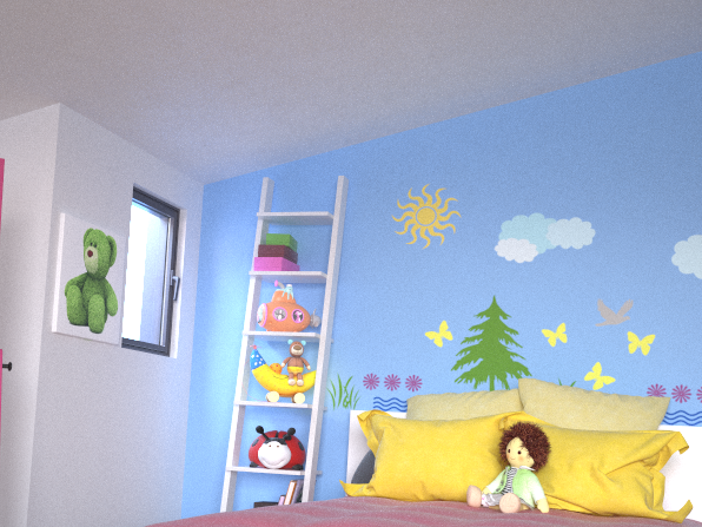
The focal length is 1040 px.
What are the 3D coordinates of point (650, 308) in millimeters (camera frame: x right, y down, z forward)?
(1236, 185, 4299)

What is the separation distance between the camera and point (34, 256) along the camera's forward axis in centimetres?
381

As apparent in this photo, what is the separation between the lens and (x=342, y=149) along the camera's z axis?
4839mm

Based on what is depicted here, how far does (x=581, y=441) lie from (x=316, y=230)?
5.60ft

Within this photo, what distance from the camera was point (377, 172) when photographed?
15.6ft

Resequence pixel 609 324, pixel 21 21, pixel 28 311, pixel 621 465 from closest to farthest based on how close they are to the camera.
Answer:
1. pixel 21 21
2. pixel 621 465
3. pixel 28 311
4. pixel 609 324

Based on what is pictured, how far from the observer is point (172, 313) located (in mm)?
4780

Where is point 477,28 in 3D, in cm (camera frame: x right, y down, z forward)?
(46, -84, 387)

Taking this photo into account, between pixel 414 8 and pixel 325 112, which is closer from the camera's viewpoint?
pixel 414 8

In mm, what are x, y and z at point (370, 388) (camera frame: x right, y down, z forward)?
(86, 553, 4595)

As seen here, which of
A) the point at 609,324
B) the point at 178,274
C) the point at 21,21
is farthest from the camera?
the point at 178,274

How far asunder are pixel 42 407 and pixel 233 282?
1.35 metres

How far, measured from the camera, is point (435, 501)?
3.63m

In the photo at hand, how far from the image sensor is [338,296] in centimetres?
472

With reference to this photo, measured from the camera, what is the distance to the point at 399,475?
3772mm

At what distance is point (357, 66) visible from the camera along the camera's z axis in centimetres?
402

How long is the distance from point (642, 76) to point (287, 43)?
1.63 m

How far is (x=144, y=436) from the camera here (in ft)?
14.6

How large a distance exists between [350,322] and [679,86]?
171 centimetres

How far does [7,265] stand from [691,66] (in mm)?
2861

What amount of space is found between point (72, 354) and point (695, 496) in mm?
2479

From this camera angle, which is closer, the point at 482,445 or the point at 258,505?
the point at 482,445

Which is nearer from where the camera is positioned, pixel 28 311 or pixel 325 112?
pixel 28 311
